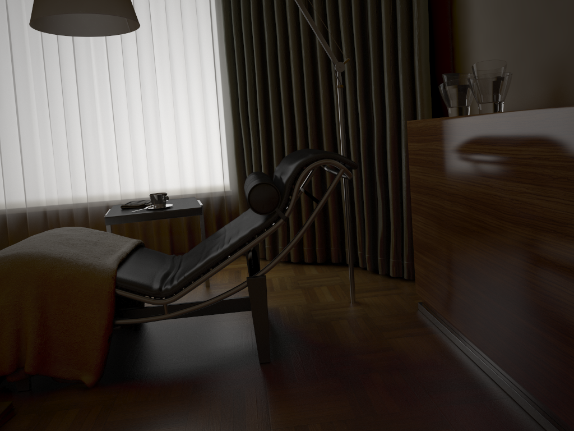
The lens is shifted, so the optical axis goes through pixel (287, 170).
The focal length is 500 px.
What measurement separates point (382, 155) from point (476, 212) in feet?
3.94

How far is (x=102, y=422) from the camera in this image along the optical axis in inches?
62.6

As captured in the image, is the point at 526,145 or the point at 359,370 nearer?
the point at 526,145

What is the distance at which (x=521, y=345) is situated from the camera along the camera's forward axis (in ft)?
4.79

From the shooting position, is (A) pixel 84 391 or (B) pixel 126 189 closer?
(A) pixel 84 391

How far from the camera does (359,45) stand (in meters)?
2.88

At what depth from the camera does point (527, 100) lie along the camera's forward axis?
2.08m

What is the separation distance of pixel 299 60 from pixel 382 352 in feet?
6.26

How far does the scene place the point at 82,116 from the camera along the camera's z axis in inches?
140

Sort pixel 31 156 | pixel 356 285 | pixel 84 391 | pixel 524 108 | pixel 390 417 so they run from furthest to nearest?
pixel 31 156, pixel 356 285, pixel 524 108, pixel 84 391, pixel 390 417

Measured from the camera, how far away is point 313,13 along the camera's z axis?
10.4 ft

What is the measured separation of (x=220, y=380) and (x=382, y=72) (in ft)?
6.12

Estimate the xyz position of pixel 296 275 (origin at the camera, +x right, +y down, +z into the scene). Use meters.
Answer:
(0.06, 0.65, 3.06)

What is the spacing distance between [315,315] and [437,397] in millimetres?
864

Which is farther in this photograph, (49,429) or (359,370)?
(359,370)

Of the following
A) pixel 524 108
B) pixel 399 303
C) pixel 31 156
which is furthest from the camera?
pixel 31 156

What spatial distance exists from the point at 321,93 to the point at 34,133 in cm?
209

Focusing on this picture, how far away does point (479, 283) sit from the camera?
1.69 m

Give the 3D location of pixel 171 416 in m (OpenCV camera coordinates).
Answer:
(-0.37, 0.79, 1.60)

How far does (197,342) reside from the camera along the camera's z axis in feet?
7.12

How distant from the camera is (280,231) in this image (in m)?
3.35

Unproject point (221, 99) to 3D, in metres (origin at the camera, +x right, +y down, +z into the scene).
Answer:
(-0.48, -0.53, 3.65)

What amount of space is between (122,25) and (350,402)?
1905 millimetres
